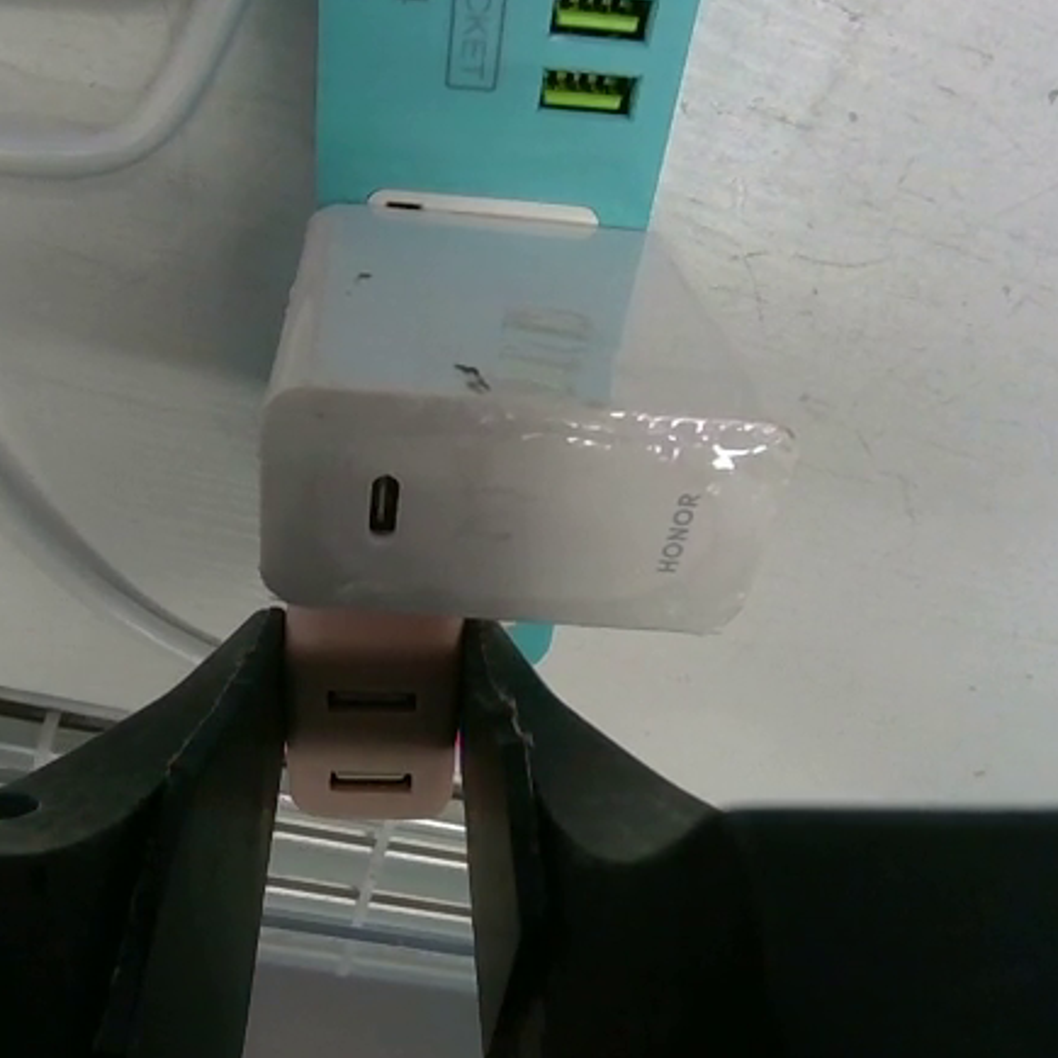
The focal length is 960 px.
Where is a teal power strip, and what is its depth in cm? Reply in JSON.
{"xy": [494, 66], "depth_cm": 12.6}
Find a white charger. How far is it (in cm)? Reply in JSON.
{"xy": [516, 431], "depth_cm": 9.6}
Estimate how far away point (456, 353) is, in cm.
10.1
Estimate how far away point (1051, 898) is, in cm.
3.3
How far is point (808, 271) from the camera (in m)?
0.17
